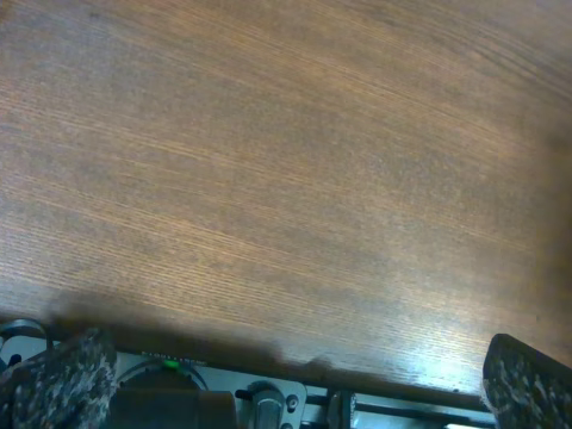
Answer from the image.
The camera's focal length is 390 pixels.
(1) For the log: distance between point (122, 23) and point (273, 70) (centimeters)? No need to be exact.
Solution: 12 centimeters
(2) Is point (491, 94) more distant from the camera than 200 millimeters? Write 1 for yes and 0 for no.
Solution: 1
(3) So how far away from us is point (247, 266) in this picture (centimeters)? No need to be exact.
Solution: 31 centimeters
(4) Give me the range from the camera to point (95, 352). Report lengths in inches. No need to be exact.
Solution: 3 inches
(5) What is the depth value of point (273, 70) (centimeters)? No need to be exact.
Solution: 32 centimeters
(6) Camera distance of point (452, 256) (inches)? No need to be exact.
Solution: 14 inches
